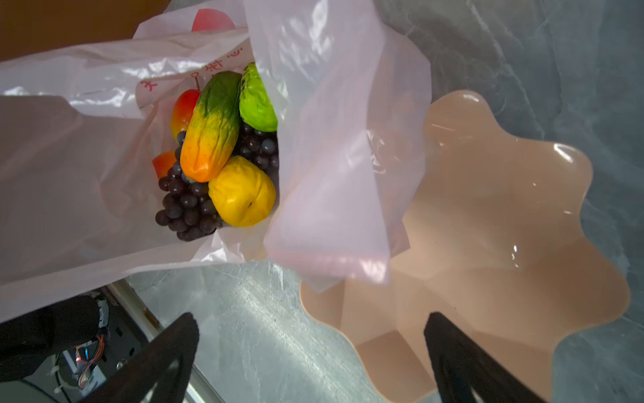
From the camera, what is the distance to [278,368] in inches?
10.66

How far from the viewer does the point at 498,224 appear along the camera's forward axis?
225mm

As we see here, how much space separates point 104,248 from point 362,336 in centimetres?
27.0

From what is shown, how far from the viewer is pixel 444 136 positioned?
0.232 meters

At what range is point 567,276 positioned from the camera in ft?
0.590

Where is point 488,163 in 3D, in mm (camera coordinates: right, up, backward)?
(176, 30, -228)

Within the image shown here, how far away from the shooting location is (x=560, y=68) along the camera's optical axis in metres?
0.252

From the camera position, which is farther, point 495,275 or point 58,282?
point 495,275

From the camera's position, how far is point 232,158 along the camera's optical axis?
271mm

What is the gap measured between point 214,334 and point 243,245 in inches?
8.26

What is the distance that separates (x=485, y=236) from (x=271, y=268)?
9.56 inches

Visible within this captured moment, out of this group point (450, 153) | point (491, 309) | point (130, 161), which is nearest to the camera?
point (491, 309)

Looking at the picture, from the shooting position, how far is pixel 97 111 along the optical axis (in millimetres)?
131

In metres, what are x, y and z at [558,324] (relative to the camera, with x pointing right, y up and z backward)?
(0.189, -0.093, -0.174)

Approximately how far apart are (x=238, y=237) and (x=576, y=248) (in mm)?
266

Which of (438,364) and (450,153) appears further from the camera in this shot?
(450,153)

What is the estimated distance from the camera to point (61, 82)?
0.415ft
